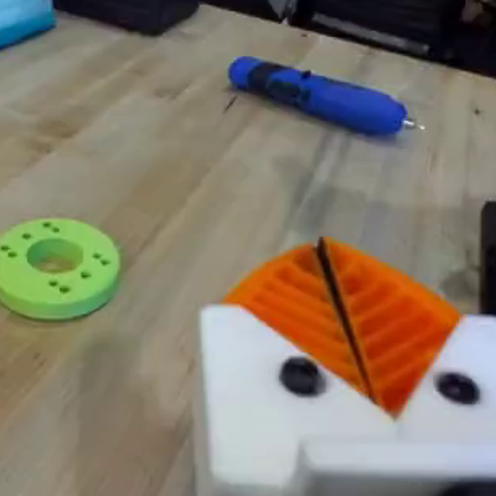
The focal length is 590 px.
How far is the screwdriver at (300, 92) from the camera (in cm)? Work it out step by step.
Actual size: about 22.5 cm
Edge pixels: (228, 72), (414, 125)
Apparent size = sqrt((414 - 228)^2 + (125 - 72)^2) = 193 px
Depth = focal length * actual size / apparent size = 590 * 22.5 / 193 = 68.8 cm
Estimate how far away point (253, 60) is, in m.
0.691
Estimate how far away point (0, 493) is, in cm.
28.5
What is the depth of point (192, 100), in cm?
66.9
